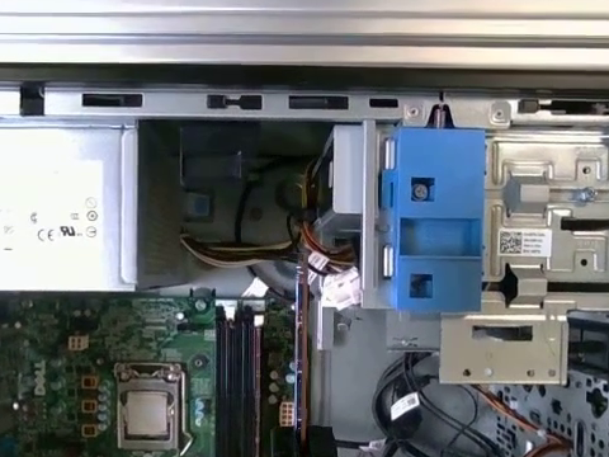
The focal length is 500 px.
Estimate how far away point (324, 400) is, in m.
0.398
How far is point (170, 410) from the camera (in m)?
0.378
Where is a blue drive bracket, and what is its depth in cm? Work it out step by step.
Location: (432, 194)
Endpoints: (429, 312), (434, 129)
Apparent size = √((434 − 429)² + (312 − 129)²) = 183 px
Real size ≈ 8.1 cm
Distance from the camera = focal length × real size ÷ apparent size = 500 × 8.1 ÷ 183 = 22.1 cm
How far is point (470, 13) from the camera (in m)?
0.216
